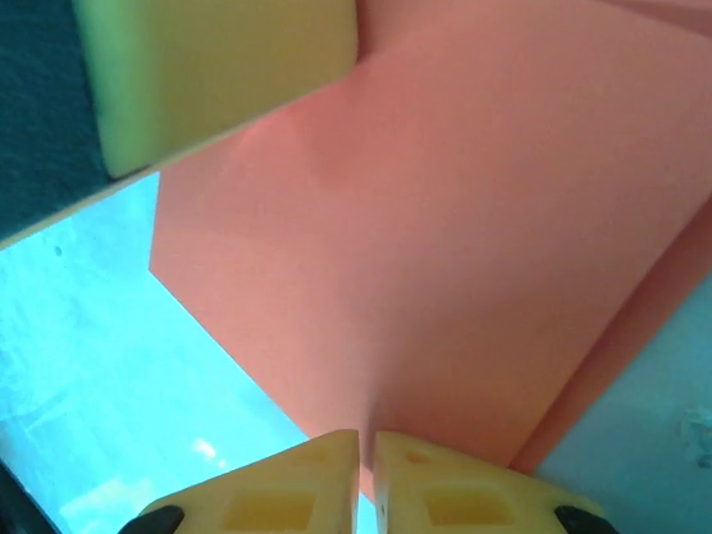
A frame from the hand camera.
Question: Nearer to camera: the table at (89, 373), or the orange paper at (446, 232)?
Answer: The orange paper

Question: Which is farther out, the spot at (24, 322) or the spot at (689, 529)?
Answer: The spot at (24, 322)

Question: hey which is further back, the spot at (13, 468) or the spot at (414, 177)
Answer: The spot at (13, 468)

Question: Between the table at (89, 373) and the spot at (13, 468), what's the distance (centimeters)?
Answer: 18.3 cm

Question: The spot at (9, 4) vs the spot at (90, 533), which is nearer the lens?
Answer: The spot at (9, 4)

